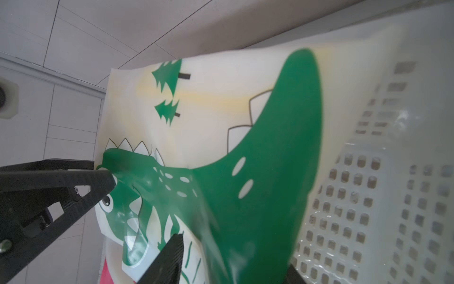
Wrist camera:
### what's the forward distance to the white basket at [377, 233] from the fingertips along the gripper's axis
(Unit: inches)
1.3 inches.

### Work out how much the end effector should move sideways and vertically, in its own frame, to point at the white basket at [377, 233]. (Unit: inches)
Right 5.4 inches / down 1.4 inches.

